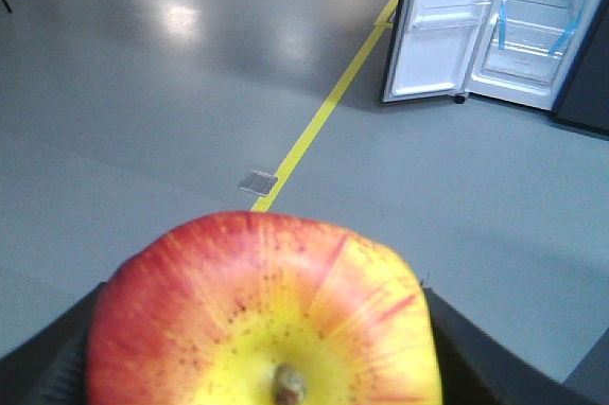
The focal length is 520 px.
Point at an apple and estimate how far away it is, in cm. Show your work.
Location: (263, 338)
Opposite edges: (89, 337), (432, 337)
Size in pixels = 432 - 89 = 343 px
Physical size ≈ 6.1 cm
Distance from the camera = focal length · physical size / size in pixels = 520 · 6.1 / 343 = 9.2 cm
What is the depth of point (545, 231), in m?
1.75
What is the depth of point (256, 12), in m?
2.97
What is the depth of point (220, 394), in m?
0.09
